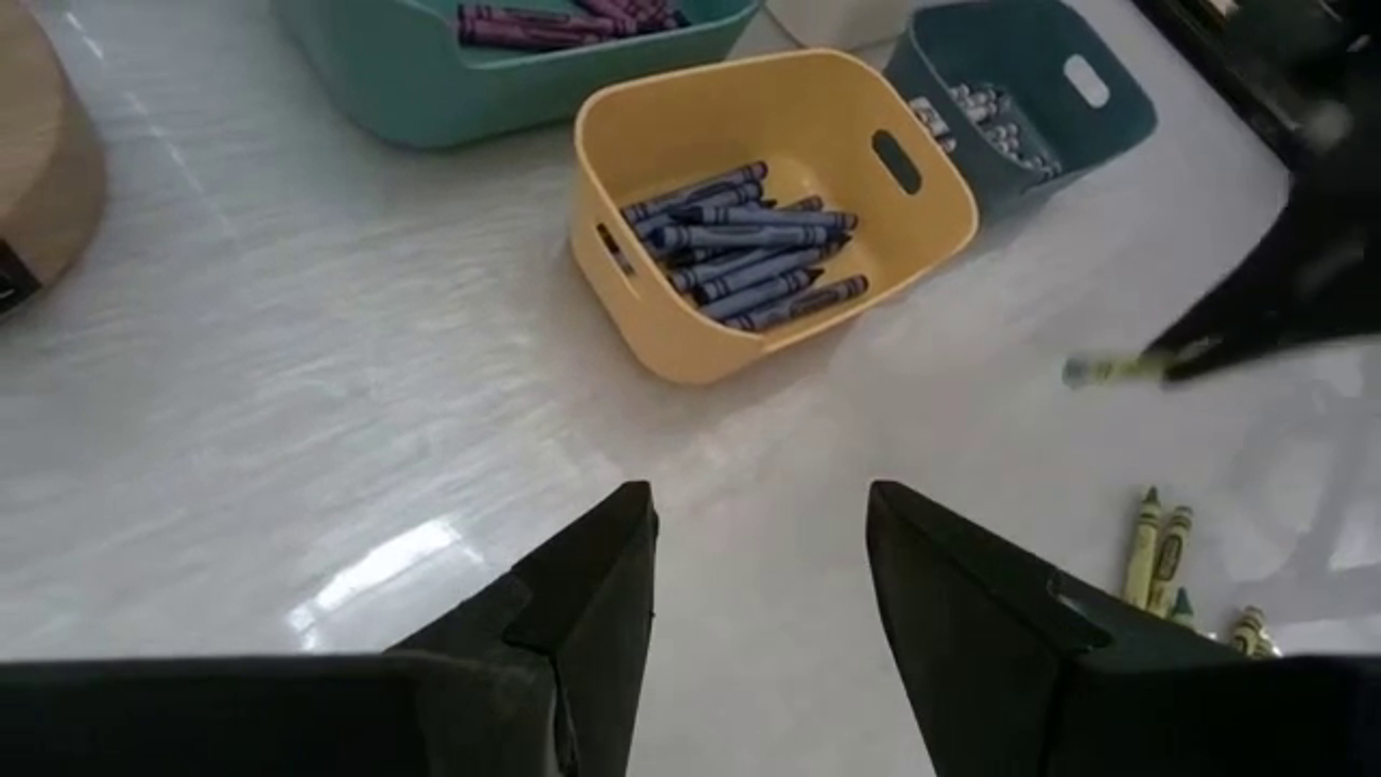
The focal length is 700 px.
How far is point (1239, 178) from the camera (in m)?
0.548
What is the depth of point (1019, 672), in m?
0.065
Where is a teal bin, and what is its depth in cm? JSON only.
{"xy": [439, 93], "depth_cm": 24.2}
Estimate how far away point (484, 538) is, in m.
0.227
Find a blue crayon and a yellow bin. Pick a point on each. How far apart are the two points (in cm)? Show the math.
Blue crayon: at (808, 303), depth: about 30.4 cm
Yellow bin: at (803, 111), depth: about 31.5 cm
Gap across the image: about 8.8 cm
Depth gap = 31.5 - 30.4 = 1.1 cm
Total distance = sqrt(gap across the image^2 + depth gap^2) = sqrt(8.8^2 + 1.1^2) = 8.9 cm
